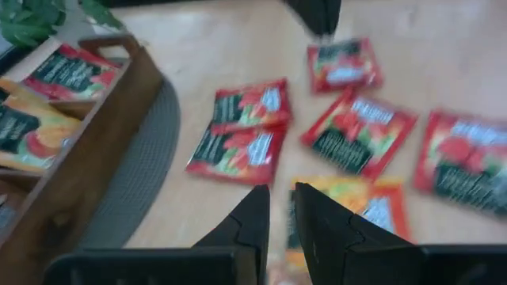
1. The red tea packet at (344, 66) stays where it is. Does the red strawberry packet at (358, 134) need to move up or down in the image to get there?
up
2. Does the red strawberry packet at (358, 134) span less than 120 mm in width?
Yes
